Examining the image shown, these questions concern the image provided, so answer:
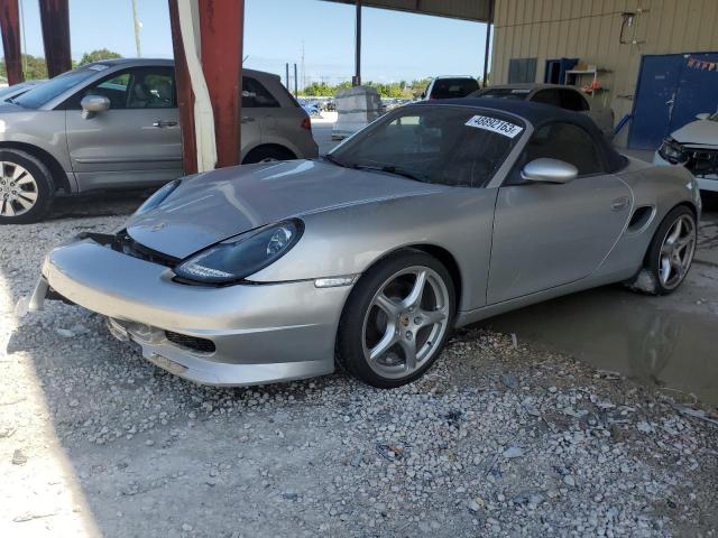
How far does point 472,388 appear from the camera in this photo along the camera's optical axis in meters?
2.99

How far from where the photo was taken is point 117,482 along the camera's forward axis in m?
2.23

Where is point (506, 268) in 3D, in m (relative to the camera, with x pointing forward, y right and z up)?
(3.22, 0.77, 0.00)

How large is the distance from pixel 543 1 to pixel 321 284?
1578 cm

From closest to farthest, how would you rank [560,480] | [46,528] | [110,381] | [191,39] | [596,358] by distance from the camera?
[46,528]
[560,480]
[110,381]
[596,358]
[191,39]

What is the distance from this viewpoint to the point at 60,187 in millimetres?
6055

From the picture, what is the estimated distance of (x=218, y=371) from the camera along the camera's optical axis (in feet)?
8.23

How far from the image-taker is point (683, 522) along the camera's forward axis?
213 centimetres

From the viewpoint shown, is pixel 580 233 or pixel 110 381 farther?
pixel 580 233

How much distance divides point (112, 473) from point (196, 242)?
1.00m

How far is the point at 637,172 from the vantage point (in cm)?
401

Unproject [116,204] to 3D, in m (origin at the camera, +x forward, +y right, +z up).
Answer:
(7.01, -2.77, 0.74)

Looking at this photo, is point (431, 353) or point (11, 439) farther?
point (431, 353)

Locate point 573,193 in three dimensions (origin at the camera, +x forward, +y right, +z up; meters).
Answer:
(3.50, 1.22, 0.43)

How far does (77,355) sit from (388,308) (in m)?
1.62

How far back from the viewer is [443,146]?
3500mm

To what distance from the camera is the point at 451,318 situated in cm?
311

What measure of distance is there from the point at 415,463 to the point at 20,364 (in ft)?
6.64

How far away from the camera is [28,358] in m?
3.12

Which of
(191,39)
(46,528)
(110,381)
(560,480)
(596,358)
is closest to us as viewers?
(46,528)

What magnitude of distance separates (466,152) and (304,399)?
1602mm

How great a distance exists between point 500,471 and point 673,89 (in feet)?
44.5

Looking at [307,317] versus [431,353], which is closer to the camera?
[307,317]
